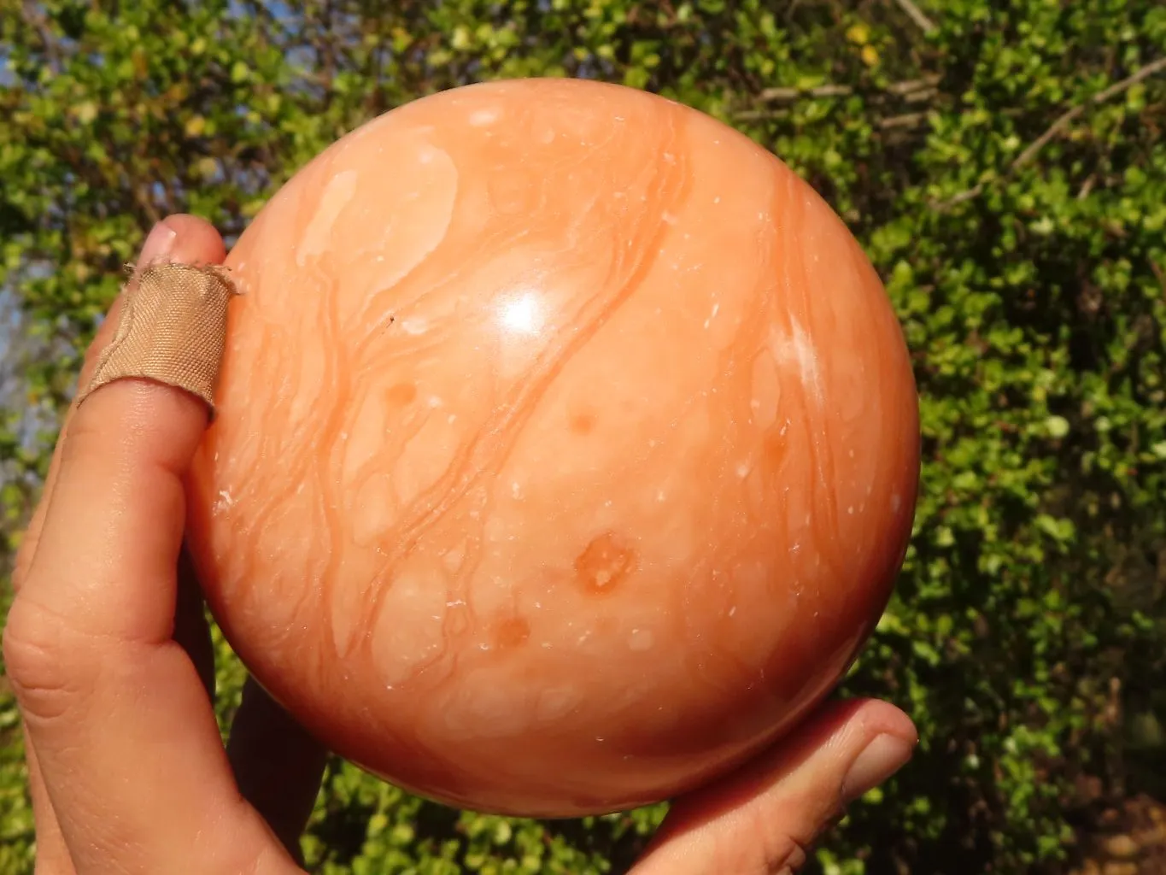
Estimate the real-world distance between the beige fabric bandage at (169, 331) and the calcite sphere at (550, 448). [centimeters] 6.0 cm
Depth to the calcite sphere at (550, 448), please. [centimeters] 19.4 cm
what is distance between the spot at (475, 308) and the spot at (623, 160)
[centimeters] 3.2 cm
